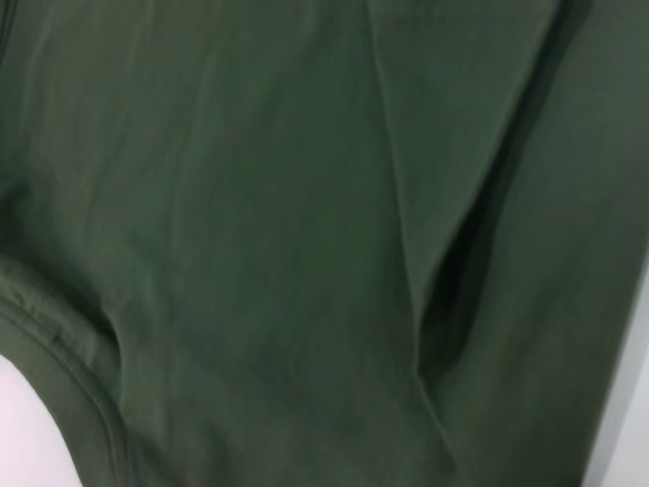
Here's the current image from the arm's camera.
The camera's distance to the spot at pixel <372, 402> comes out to 231 millimeters.
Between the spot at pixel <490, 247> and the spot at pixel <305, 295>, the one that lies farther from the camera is the spot at pixel <305, 295>.
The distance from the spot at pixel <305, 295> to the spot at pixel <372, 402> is 50 millimeters.
